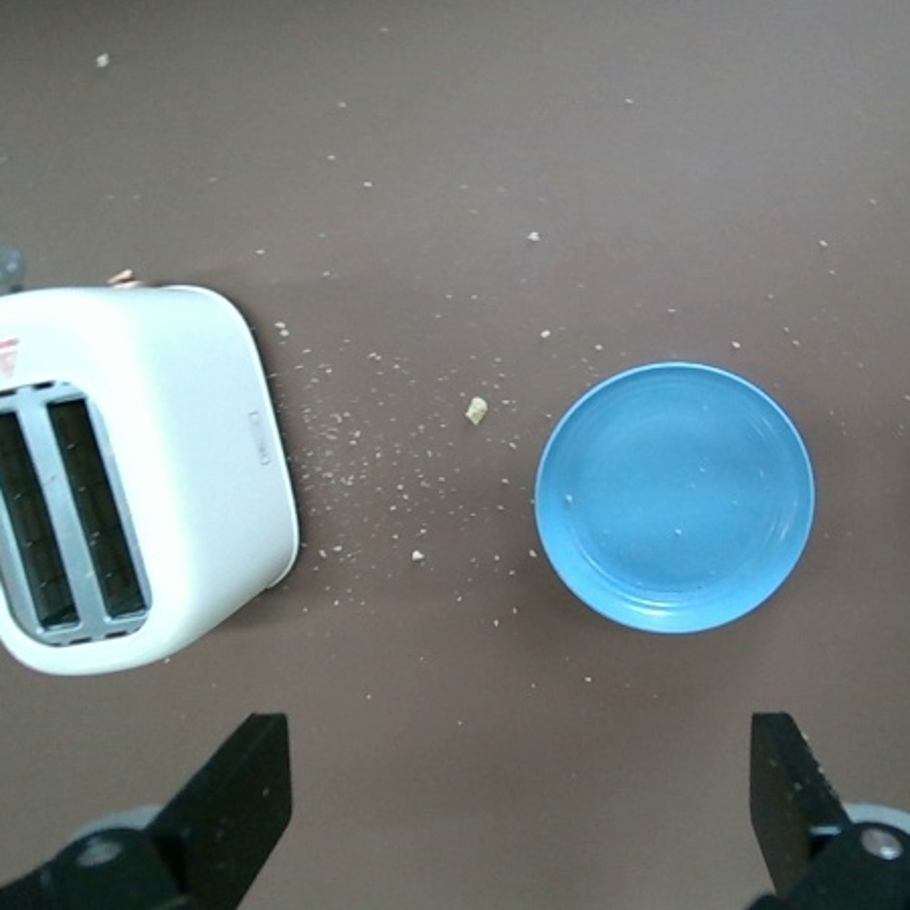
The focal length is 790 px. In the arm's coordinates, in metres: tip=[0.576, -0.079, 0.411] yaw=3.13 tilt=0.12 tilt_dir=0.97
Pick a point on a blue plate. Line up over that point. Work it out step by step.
Blue plate: at (676, 474)
Spot straight below the gripper: (595, 416)
Gap right in the picture ≈ 0.058 m
Gap up in the picture ≈ -0.043 m
Picture right, in the arm's axes = (cos(yaw), sin(yaw)) = (cos(3.13), sin(3.13)) = (-1.000, 0.012)
Picture up, in the arm's axes = (-sin(yaw), cos(yaw)) = (-0.012, -1.000)
Move = gap right × picture right + gap up × picture up = 0.058 × (-1.000, 0.012) + (-0.043) × (-0.012, -1.000) = (-0.057, 0.044) m
Target = tip + move = (0.576, -0.079) + (-0.057, 0.044) = (0.519, -0.035) m
Length of the move = √((-0.057)² + 0.044²) = 0.072 m
Already lined up (within 0.02 m)? 0.072 ≥ 0.02, so no
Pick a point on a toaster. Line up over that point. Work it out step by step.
Toaster: at (102, 425)
Spot straight below the gripper: (595, 416)
Gap right in the picture ≈ -0.264 m
Gap up in the picture ≈ 0.022 m
Picture right, in the arm's axes = (cos(yaw), sin(yaw)) = (cos(3.13), sin(3.13)) = (-1.000, 0.012)
Picture up, in the arm's axes = (-sin(yaw), cos(yaw)) = (-0.012, -1.000)
Move = gap right × picture right + gap up × picture up = -0.264 × (-1.000, 0.012) + 0.022 × (-0.012, -1.000) = (0.264, -0.025) m
Target = tip + move = (0.576, -0.079) + (0.264, -0.025) = (0.840, -0.104) m
Length of the move = √(0.264² + (-0.025)²) = 0.265 m
Already lined up (within 0.02 m)? 0.265 ≥ 0.02, so no
